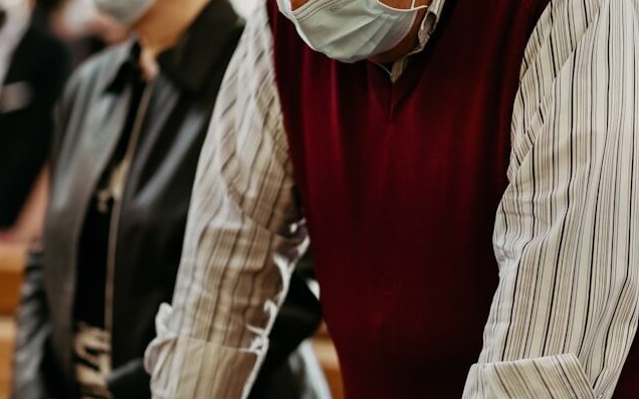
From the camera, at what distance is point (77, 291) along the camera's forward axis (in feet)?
6.91

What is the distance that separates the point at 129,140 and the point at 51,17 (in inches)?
154

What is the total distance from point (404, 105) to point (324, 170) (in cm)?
14

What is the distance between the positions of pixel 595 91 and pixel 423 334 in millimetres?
347

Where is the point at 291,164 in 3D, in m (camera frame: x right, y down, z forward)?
(-0.04, -0.04, 1.70)

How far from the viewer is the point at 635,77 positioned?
53.8 inches

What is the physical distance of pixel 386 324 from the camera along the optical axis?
1542 mm

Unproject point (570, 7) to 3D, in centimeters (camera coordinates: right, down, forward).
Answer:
(26, -20, 139)

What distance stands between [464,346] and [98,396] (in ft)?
2.63

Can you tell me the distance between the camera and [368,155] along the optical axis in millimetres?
1569

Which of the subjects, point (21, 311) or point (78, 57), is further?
point (78, 57)

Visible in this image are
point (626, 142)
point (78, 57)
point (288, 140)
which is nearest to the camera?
point (626, 142)

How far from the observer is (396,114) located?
1.54m

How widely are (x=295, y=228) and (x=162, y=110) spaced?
40cm

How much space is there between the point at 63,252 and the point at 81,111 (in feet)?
0.88

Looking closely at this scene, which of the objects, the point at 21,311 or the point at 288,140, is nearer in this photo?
the point at 288,140

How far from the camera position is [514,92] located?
1.43 metres

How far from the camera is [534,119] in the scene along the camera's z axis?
4.55ft

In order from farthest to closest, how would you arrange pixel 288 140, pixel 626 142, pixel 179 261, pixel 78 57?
pixel 78 57 > pixel 179 261 > pixel 288 140 > pixel 626 142

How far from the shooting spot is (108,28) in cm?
567

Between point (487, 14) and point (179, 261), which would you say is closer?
point (487, 14)

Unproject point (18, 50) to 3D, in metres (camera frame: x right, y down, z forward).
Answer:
(-1.15, -0.57, 5.12)

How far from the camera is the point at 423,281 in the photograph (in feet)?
4.96
